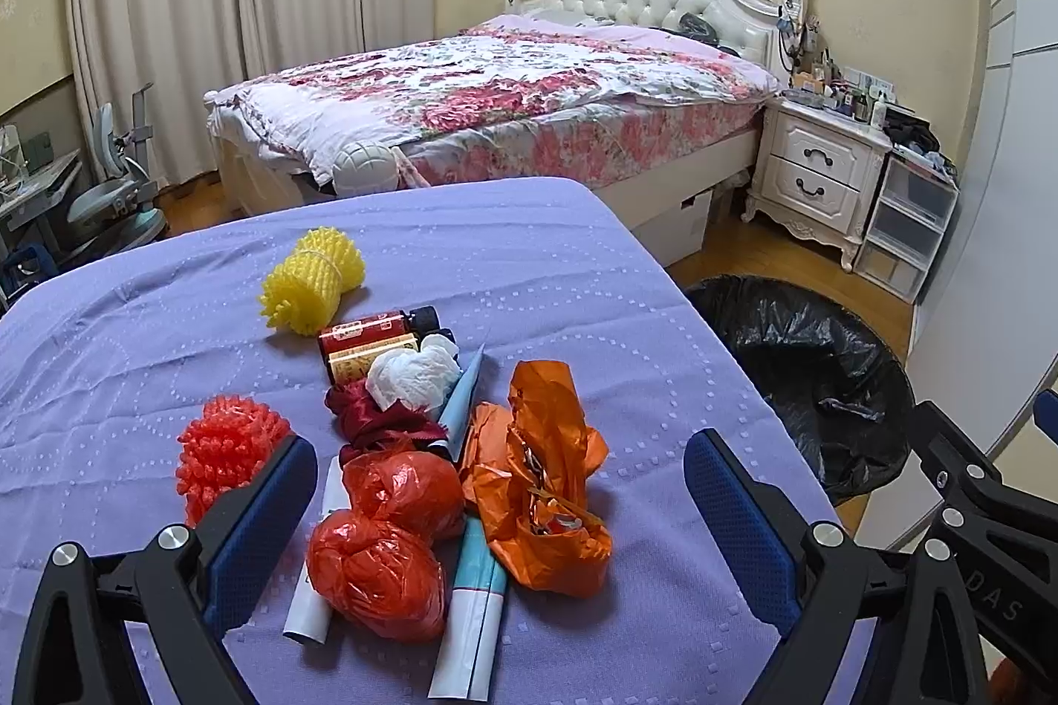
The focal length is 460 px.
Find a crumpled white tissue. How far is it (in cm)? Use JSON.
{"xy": [414, 375], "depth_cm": 19.9}
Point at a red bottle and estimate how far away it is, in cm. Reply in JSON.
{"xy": [362, 330], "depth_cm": 24.9}
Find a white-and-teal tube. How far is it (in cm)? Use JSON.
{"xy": [473, 623], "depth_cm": 13.4}
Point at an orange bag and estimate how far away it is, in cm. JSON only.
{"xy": [536, 475], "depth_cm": 15.3}
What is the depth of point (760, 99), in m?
1.296
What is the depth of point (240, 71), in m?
2.114
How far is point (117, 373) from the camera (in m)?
0.244
